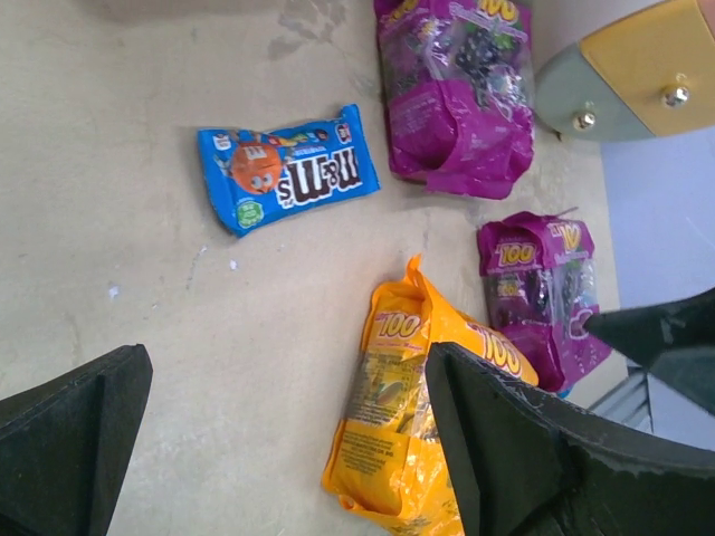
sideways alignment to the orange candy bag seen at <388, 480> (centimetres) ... right 5.1
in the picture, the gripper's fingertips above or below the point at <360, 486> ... above
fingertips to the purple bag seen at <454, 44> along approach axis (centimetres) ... 28.6
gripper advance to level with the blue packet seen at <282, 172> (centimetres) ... 15.7
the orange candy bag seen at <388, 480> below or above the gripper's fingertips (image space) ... below
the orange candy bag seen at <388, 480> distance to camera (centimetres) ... 28.1
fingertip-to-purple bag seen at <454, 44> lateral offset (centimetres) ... right 11.3
